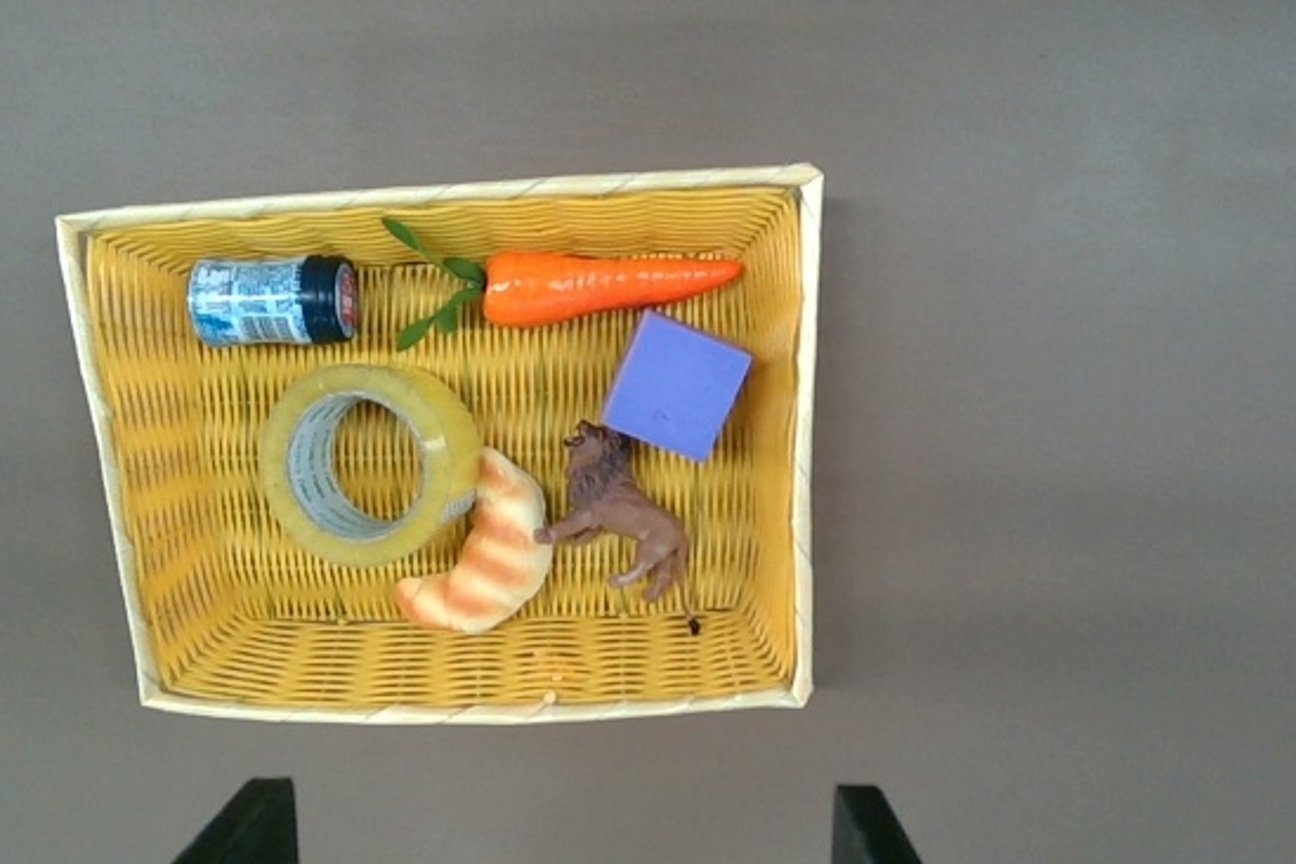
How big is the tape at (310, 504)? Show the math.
Actual size: about 11.8 cm
Edge pixels: (260, 465), (478, 465)
Size in the image = 478 - 260 = 218 px
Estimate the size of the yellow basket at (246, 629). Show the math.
Actual size: about 38.0 cm
Edge pixels: (105, 472), (807, 436)
Size in the image = sqrt((807 - 105)^2 + (472 - 436)^2) = 703 px
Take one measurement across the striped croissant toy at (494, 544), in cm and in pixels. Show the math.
Actual size: about 10.4 cm
Edge pixels: (441, 626), (535, 482)
Size in the image = sqrt((535 - 441)^2 + (626 - 482)^2) = 172 px
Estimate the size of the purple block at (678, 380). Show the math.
Actual size: about 6.2 cm
Edge pixels: (652, 442), (699, 332)
Size in the image = sqrt((699 - 652)^2 + (442 - 332)^2) = 120 px
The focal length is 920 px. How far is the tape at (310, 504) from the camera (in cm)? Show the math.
Depth = focal length * actual size / size in the image = 920 * 11.8 / 218 = 49.8 cm
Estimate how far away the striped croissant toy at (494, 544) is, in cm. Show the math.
Depth = focal length * actual size / size in the image = 920 * 10.4 / 172 = 55.6 cm
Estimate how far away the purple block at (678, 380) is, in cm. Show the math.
Depth = focal length * actual size / size in the image = 920 * 6.2 / 120 = 47.5 cm
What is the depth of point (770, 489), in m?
0.515
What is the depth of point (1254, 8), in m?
0.487
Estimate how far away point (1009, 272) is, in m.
0.519
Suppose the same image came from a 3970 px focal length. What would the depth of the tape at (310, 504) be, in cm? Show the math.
Depth = focal length * actual size / size in the image = 3970 * 11.8 / 218 = 214.9 cm
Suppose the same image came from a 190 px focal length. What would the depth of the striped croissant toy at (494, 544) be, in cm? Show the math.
Depth = focal length * actual size / size in the image = 190 * 10.4 / 172 = 11.5 cm
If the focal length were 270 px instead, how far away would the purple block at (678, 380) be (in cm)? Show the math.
Depth = focal length * actual size / size in the image = 270 * 6.2 / 120 = 13.9 cm
